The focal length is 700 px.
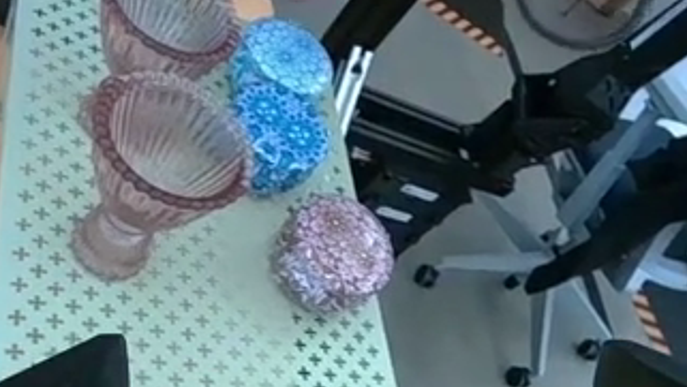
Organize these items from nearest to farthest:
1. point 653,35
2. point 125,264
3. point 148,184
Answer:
point 148,184, point 125,264, point 653,35

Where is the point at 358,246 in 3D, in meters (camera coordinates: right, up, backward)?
(0.007, -0.029, -0.374)

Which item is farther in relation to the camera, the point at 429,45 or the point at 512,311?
the point at 429,45

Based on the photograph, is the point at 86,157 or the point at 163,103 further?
the point at 86,157

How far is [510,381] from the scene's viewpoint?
6.182 ft

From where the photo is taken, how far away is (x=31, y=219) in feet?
1.044

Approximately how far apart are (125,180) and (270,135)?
0.468 ft

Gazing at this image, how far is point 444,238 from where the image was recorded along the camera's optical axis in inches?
81.17

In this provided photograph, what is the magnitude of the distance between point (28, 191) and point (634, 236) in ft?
4.615

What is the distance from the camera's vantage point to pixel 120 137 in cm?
27.2

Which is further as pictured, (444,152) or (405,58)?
(405,58)

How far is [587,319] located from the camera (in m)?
2.226

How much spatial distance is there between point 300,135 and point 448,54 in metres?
2.266

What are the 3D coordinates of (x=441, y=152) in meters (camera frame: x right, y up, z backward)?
(0.104, 0.043, -0.763)

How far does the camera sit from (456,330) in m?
1.885

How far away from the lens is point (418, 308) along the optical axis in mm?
1846

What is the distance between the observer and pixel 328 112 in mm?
461

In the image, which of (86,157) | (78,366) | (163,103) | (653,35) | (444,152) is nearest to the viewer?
(78,366)

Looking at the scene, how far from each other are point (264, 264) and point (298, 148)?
68 mm

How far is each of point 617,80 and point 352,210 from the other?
41.7 cm

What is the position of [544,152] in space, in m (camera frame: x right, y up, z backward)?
(0.208, 0.041, -0.745)

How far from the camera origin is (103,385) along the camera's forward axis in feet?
0.305

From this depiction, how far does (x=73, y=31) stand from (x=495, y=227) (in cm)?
194.2
